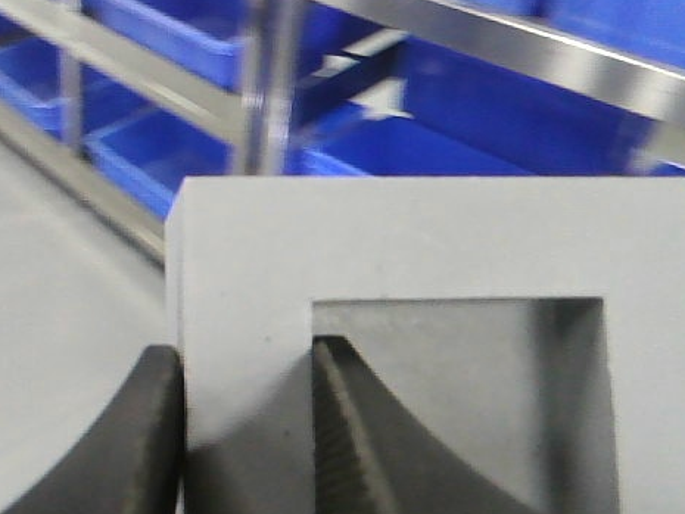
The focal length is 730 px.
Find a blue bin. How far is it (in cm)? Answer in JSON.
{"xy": [545, 128], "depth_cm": 138.7}
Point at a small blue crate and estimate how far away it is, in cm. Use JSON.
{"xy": [149, 150], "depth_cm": 198.4}
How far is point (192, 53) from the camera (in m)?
1.491
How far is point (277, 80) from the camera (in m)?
1.324
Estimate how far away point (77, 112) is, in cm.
193.5
